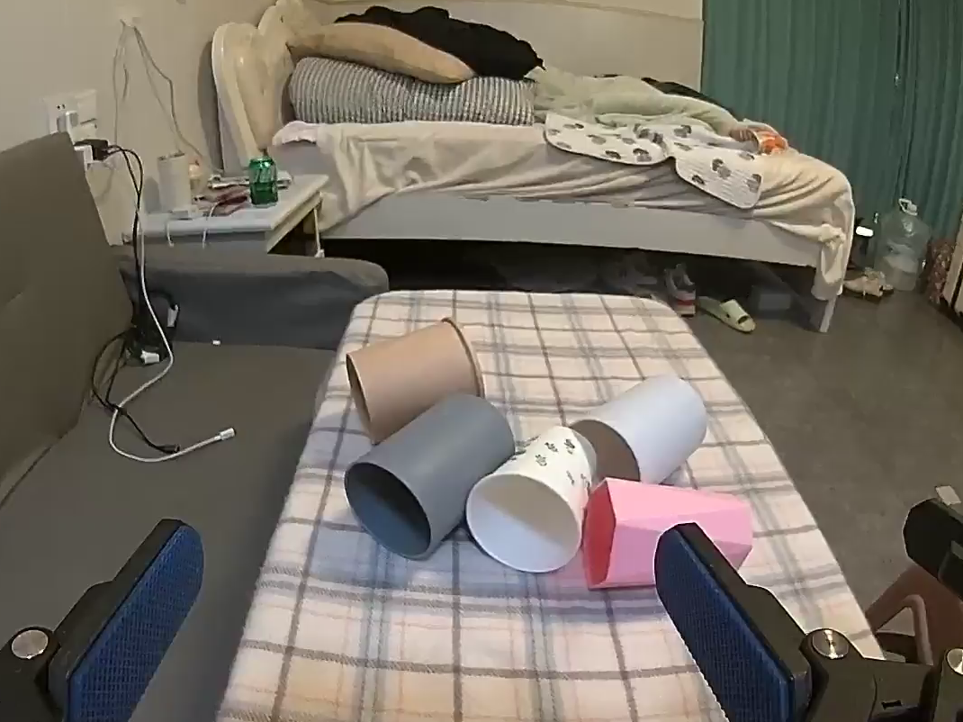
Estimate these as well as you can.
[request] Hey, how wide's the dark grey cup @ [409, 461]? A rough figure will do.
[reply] 61 mm
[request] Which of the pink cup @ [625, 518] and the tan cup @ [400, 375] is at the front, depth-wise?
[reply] The pink cup
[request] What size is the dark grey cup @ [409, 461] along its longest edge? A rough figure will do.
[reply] 118 mm
